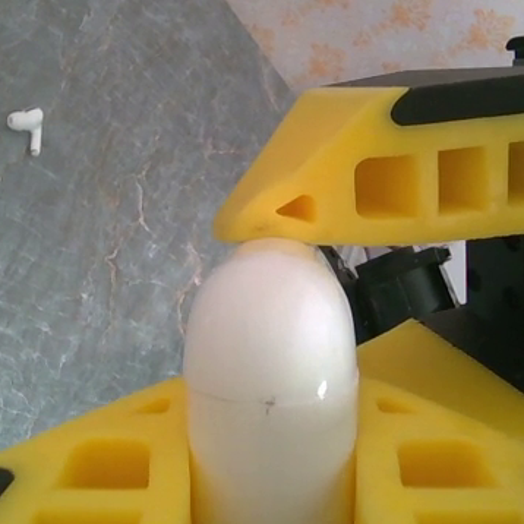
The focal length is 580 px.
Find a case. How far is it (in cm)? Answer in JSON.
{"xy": [272, 325], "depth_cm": 6.4}
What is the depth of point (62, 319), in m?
0.352
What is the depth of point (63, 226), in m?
0.379
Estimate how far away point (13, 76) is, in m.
0.395
